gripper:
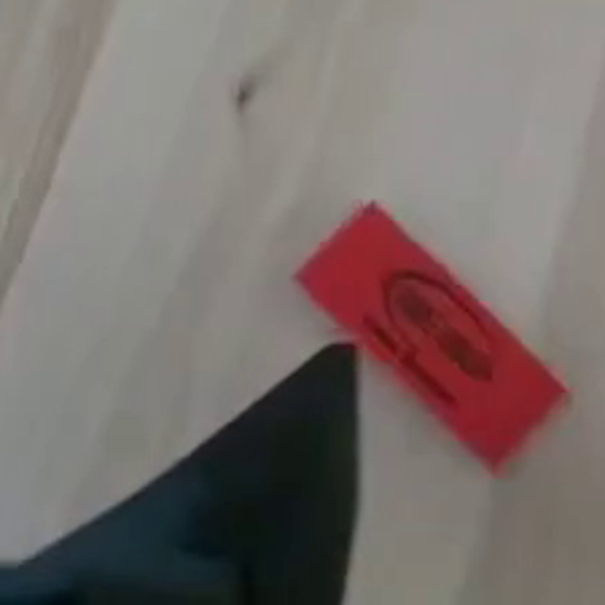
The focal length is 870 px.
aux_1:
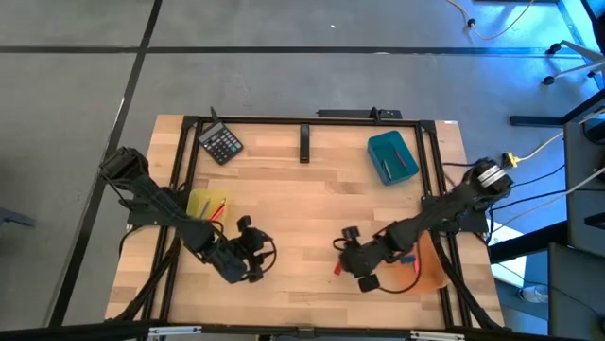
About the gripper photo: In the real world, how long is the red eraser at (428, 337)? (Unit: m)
End to end, the red eraser at (428, 337) spans about 0.049 m.
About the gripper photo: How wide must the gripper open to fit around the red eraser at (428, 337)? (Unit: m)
The red eraser at (428, 337) has a width of 0.019 m.
